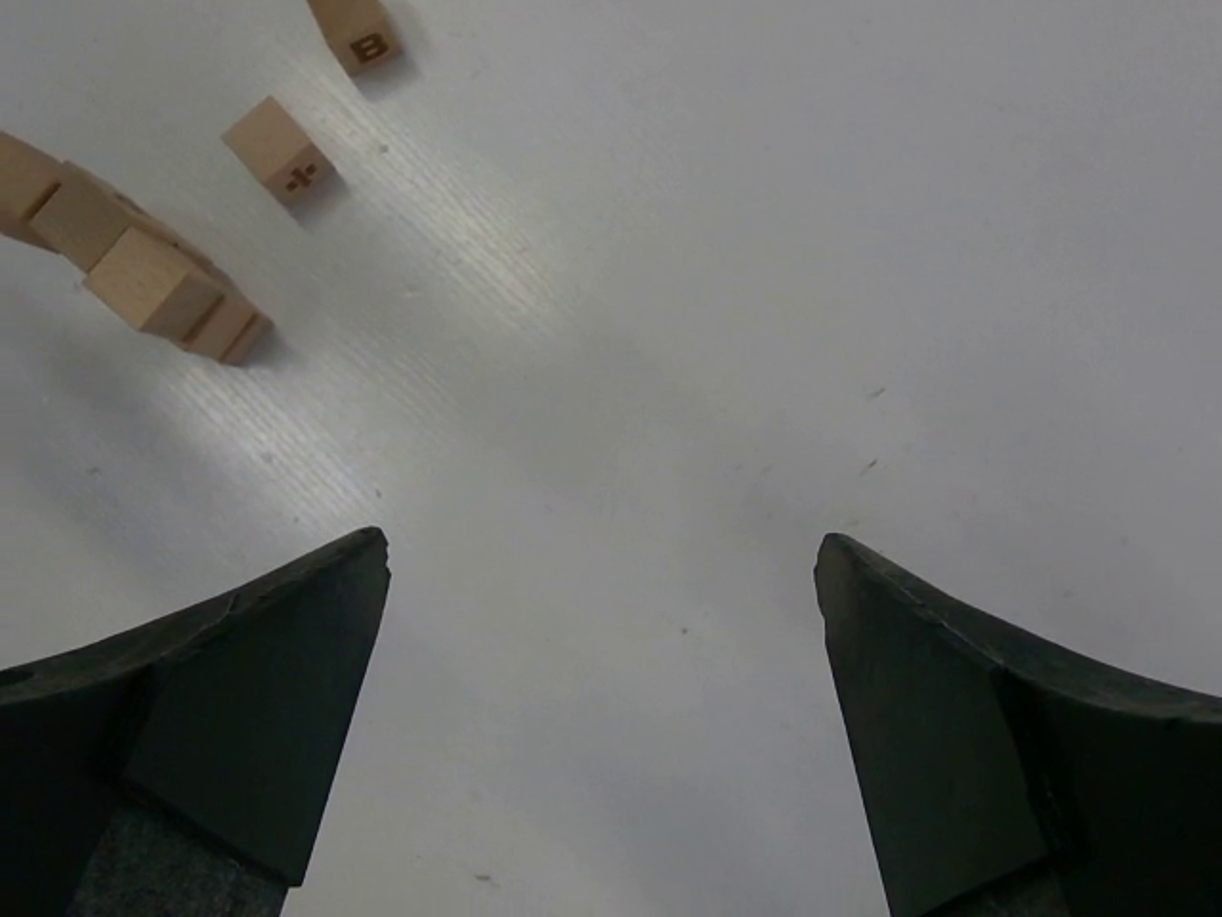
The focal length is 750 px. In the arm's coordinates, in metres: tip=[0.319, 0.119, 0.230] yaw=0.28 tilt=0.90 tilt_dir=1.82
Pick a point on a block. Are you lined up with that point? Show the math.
Block: pixel (270, 142)
Where the gripper would land if lowered vertically: (602, 502)
Error right in the picture ~ -0.148 m
Error up in the picture ~ 0.162 m
Picture right, in the arm's axes = (cos(yaw), sin(yaw)) = (cos(0.28), sin(0.28)) = (0.961, 0.276)
Picture up, in the arm's axes = (-sin(yaw), cos(yaw)) = (-0.276, 0.961)
Move = error right * picture right + error up * picture up = -0.148 * (0.961, 0.276) + 0.162 * (-0.276, 0.961) = (-0.187, 0.115) m
Target = tip + move = (0.319, 0.119) + (-0.187, 0.115) = (0.132, 0.234) m
Length of the move = sqrt((-0.187)**2 + 0.115**2) = 0.220 m
Lined up (within 0.02 m)? 0.220 >= 0.02, so no
